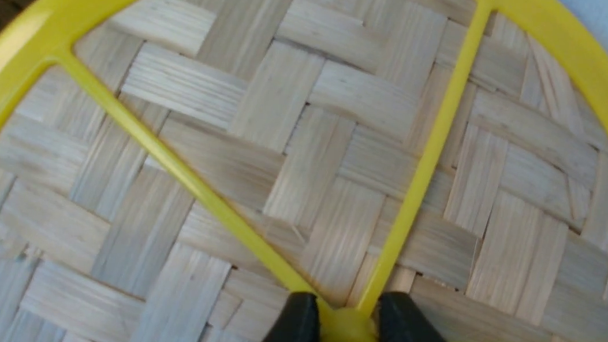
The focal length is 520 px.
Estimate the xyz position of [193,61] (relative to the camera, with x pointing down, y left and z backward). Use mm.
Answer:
(-27, 27, -132)

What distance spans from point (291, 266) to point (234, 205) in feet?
0.065

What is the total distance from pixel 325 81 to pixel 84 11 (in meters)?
0.062

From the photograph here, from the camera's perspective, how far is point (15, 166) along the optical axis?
0.126 meters

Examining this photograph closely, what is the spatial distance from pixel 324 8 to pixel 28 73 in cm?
7.4

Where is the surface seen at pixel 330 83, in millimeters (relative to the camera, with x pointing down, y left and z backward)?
(-22, -7, -131)

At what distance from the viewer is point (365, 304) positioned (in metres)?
0.117

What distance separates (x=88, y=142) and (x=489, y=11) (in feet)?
0.352

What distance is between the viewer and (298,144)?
0.419 feet

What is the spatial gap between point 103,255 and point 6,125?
4.0 cm

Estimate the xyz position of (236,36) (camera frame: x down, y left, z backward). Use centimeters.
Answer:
(-3.4, 1.7, -13.4)

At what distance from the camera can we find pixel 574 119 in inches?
5.52

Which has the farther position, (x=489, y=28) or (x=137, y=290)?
(x=489, y=28)

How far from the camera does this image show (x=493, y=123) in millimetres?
134

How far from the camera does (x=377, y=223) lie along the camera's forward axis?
124 mm

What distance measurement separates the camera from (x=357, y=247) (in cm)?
12.2

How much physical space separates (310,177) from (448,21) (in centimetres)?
5.6

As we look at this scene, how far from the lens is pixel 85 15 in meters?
0.135

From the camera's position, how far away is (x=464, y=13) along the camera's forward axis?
13.9cm
